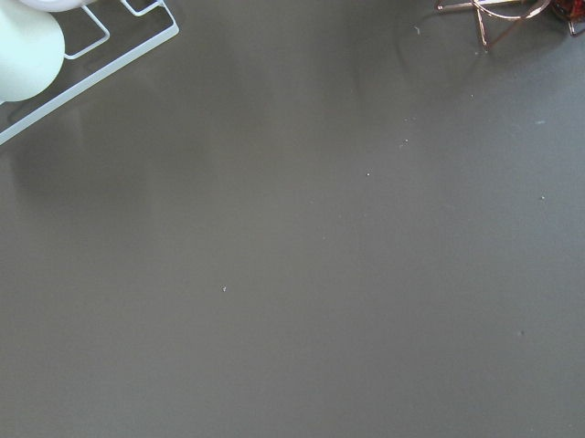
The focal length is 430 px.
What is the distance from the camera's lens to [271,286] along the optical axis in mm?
391

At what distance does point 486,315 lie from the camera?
0.40 m

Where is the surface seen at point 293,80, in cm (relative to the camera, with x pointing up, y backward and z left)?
(13.2, -39.8, -0.1)

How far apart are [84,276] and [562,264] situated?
443mm

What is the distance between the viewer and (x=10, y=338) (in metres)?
0.38

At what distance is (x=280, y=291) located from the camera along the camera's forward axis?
39.1cm

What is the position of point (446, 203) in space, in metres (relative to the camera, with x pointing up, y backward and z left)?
(0.017, -0.399, -0.144)

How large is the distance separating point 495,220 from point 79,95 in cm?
40.4

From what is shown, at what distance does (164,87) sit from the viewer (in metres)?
0.39

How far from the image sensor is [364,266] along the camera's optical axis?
395mm

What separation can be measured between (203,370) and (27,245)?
7.67 inches

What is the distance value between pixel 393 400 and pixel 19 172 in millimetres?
400

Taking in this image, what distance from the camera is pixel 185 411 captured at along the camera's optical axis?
0.38m

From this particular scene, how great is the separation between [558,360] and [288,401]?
0.26 metres

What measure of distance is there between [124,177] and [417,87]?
0.28 m

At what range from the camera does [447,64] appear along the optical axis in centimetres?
40.5

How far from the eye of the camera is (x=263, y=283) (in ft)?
1.28

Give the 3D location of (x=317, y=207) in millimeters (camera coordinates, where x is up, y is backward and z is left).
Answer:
(13, -395, -23)
